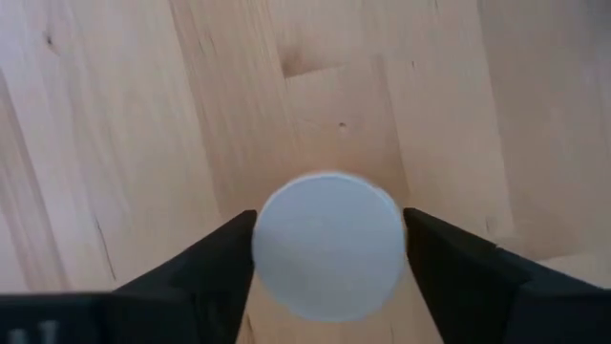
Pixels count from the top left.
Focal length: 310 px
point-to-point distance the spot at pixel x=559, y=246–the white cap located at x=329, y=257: 4.9 inches
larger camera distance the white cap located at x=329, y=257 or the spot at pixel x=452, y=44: The spot at pixel x=452, y=44
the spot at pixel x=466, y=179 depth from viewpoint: 5.5 inches
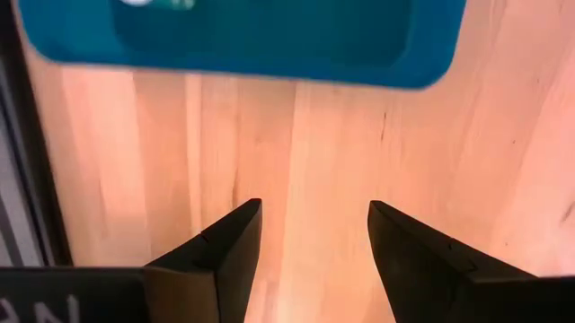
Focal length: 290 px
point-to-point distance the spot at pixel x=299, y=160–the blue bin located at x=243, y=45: 4.2 inches
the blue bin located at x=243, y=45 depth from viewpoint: 9.1 inches
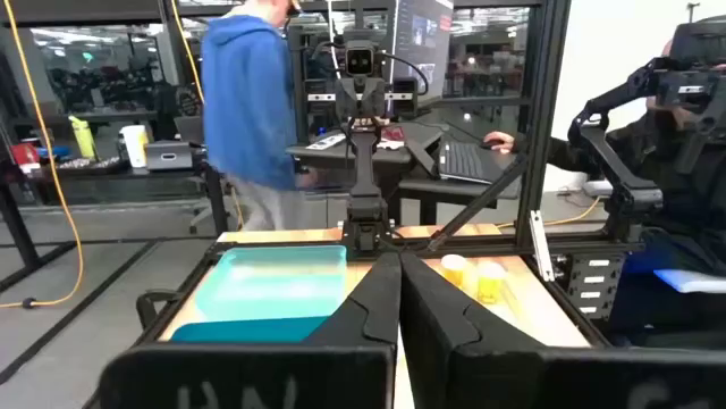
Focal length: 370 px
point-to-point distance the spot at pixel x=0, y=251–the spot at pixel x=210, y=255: 103.3 inches
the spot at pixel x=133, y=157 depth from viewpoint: 69.8 inches
